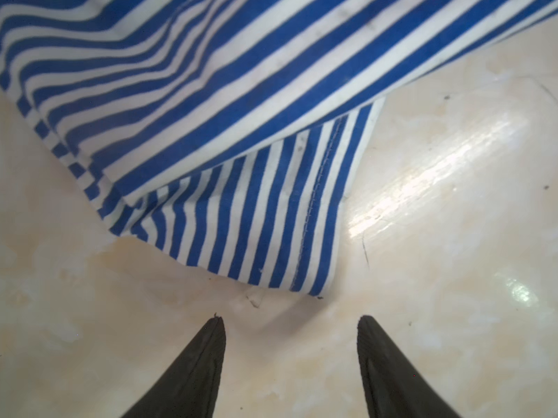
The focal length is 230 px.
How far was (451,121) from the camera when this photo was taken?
0.09 m

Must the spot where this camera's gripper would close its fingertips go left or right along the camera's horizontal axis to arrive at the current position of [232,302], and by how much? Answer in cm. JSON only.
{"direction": "left", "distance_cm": 2.6}

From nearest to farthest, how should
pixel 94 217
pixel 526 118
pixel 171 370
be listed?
pixel 171 370 < pixel 526 118 < pixel 94 217

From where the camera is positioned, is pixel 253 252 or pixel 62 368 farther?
pixel 62 368

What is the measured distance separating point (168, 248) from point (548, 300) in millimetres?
182

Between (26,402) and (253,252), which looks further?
(26,402)

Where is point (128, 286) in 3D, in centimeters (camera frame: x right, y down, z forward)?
(-7.4, 3.6, 12.0)

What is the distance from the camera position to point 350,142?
9.5cm

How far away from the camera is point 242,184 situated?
10.0 cm

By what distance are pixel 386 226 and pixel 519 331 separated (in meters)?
0.09

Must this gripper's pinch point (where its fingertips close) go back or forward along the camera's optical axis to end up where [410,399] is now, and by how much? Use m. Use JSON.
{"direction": "back", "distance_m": 0.037}

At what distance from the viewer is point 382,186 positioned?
100mm

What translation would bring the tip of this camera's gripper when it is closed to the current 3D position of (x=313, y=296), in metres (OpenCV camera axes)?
(0.014, -0.008, 0.021)

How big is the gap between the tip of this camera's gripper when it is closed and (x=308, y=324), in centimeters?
2.9

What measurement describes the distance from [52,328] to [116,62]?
13.1 centimetres

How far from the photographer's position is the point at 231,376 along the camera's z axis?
132 millimetres

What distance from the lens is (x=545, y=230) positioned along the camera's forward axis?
102mm

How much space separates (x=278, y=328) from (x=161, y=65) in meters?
0.12

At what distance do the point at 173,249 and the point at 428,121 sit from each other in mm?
120

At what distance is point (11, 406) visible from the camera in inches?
5.72

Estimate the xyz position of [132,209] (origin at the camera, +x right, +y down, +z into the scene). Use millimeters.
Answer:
(-62, 0, 103)

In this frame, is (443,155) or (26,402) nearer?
(443,155)

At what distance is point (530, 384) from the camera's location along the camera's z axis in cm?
12.4

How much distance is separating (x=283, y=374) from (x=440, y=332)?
0.08 m

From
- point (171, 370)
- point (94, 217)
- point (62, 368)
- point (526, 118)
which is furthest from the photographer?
point (62, 368)

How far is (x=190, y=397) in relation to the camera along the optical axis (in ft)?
0.23

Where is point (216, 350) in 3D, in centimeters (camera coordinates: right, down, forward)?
(-2.3, 4.9, 9.0)
